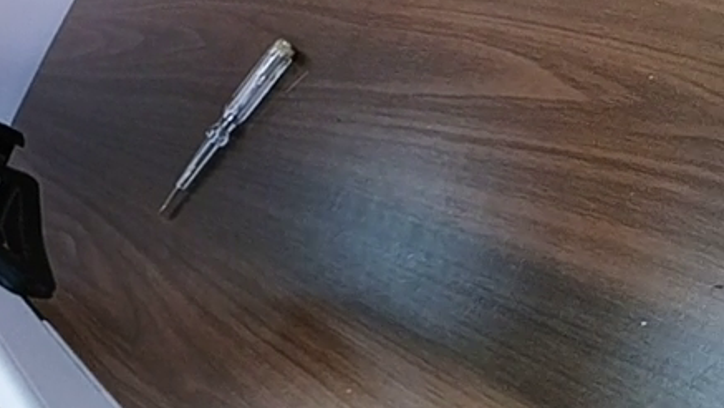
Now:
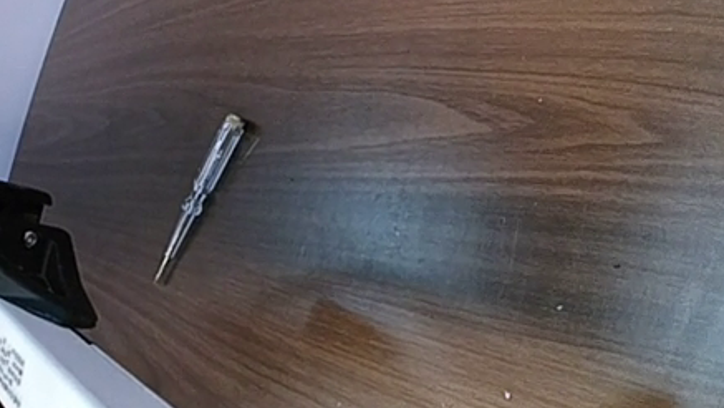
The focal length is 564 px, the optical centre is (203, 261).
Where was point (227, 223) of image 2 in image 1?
[255, 159]
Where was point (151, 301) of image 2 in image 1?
[151, 234]
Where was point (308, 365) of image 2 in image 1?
[321, 337]
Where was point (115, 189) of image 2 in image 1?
[136, 110]
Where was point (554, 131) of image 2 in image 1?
[663, 115]
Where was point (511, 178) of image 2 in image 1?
[606, 158]
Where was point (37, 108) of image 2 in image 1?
[72, 21]
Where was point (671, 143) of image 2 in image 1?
out of view
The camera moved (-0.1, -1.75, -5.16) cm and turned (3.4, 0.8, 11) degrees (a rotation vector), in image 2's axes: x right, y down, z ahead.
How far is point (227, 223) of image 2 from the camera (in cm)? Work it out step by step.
Same point in image 1: (255, 159)
Lens distortion: small
Without the rotation = (255, 159) rotated by (-3.4, -0.8, -11) degrees = (230, 186)
Parallax in y = 186 - 223 = -37 px
Pixels from centre = 186 - 261 = -75 px
Depth = (focal length · move down - pixels from centre · move ahead) / parallax = (564 · (-1.75) - (-75) · (-5.16)) / (-37) = (-987 - 387) / (-37) = -1374 / (-37) = 37.1 cm
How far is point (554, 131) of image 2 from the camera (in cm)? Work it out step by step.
Same point in image 1: (663, 115)
Lens distortion: too large to triangulate
Estimated depth ≈ 21.0 cm
